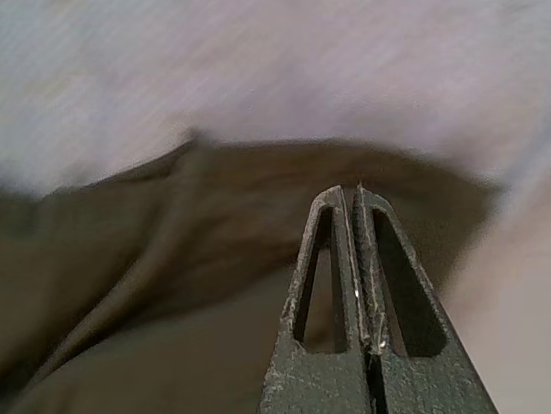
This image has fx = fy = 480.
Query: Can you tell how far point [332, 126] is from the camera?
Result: 270 mm
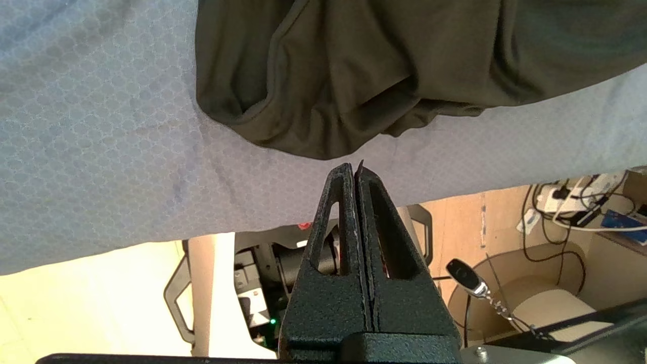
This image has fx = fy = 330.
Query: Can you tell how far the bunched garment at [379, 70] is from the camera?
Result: 216 mm
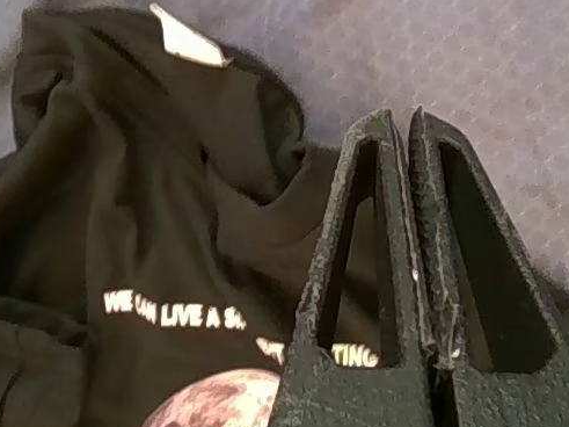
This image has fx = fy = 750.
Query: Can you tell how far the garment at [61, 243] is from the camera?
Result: 335 mm
